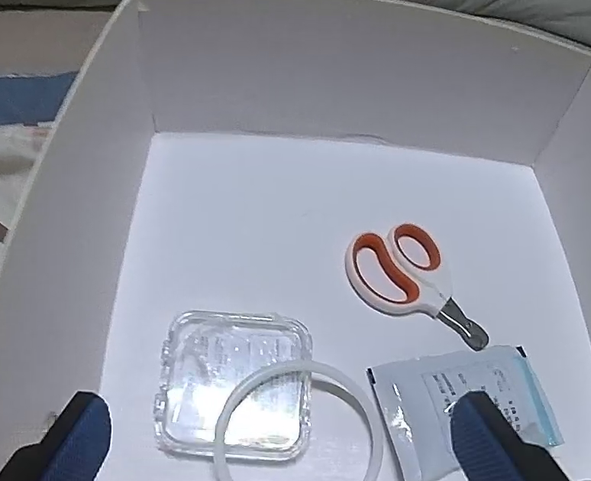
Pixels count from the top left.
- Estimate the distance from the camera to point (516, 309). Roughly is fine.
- 271 millimetres
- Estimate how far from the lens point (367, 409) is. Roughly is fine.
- 225 millimetres
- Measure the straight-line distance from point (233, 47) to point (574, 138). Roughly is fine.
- 244 millimetres
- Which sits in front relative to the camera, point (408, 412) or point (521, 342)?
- point (408, 412)
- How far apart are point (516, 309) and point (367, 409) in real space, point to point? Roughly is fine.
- 121 millimetres
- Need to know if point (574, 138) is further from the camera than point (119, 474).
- yes
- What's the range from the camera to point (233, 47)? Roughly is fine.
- 268 millimetres
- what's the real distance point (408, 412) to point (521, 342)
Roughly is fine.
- 95 millimetres
